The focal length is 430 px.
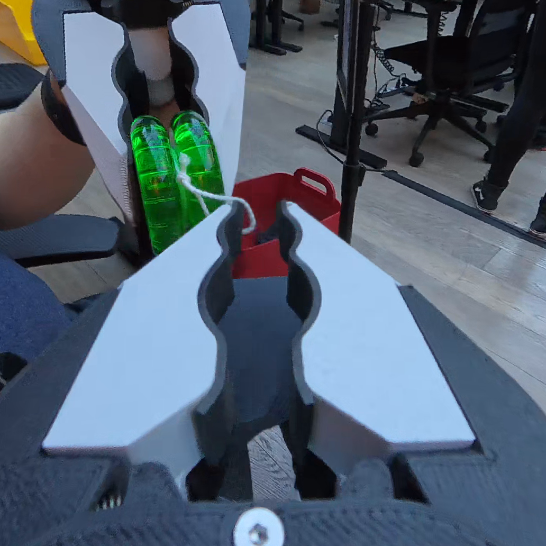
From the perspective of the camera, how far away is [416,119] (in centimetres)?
251.7

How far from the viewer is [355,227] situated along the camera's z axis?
1.676 m

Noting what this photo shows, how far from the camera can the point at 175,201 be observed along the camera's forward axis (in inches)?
5.53

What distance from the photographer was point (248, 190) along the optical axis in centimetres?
143.9

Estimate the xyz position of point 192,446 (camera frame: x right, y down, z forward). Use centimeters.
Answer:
(-1.3, 2.8, 7.3)

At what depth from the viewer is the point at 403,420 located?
0.229ft

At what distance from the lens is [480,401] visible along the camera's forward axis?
73 mm

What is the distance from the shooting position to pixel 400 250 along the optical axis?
5.185 ft

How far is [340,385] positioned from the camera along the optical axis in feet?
0.246

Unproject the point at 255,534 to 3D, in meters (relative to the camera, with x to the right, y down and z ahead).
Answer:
(-0.002, 0.032, 0.055)

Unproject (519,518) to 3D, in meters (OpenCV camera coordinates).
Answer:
(0.032, 0.031, 0.059)

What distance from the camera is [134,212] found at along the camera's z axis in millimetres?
156
